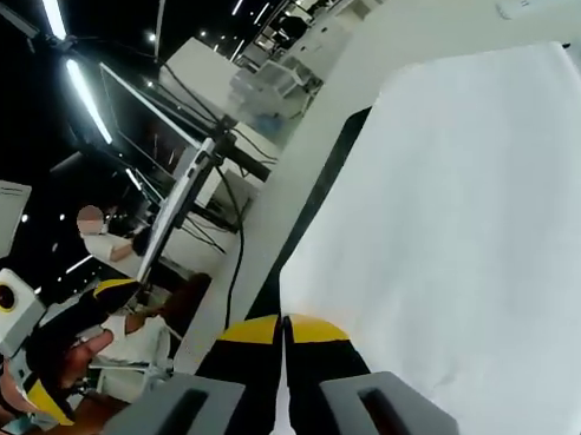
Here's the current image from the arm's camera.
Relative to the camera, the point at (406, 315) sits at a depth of 12.2 cm.
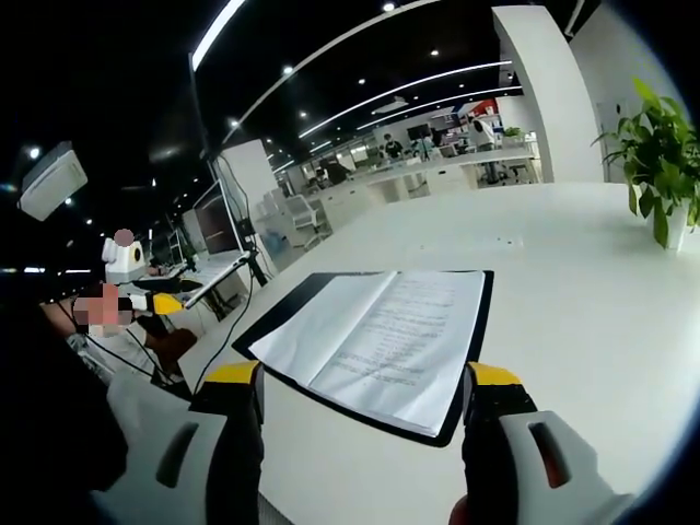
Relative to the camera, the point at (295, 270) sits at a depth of 75.9 cm.
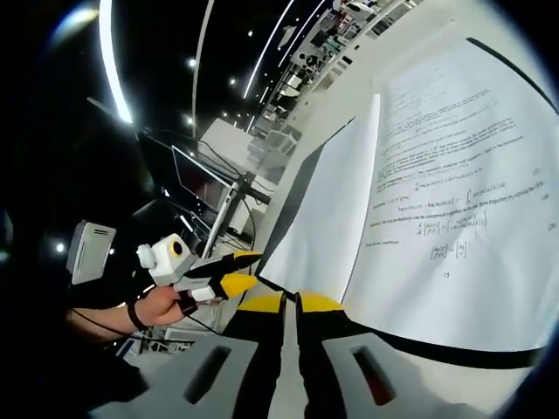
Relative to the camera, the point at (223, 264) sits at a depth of 28.9 cm.
